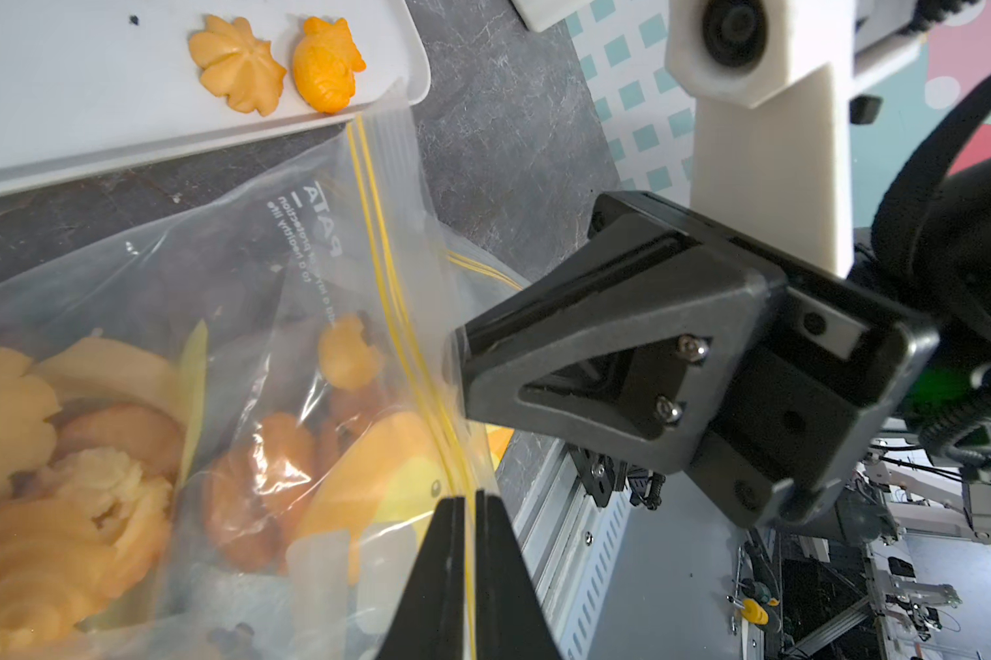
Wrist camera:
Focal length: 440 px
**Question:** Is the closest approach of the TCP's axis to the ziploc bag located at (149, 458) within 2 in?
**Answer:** Nope.

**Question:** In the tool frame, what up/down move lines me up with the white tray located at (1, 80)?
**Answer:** Up: 3.0 in.

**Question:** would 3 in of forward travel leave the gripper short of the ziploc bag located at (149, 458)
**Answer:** Nope.

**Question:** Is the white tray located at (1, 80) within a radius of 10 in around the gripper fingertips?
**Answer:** Yep.

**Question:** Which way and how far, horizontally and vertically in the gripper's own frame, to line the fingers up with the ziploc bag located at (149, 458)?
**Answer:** Left: 4.0 in and down: 0.9 in.

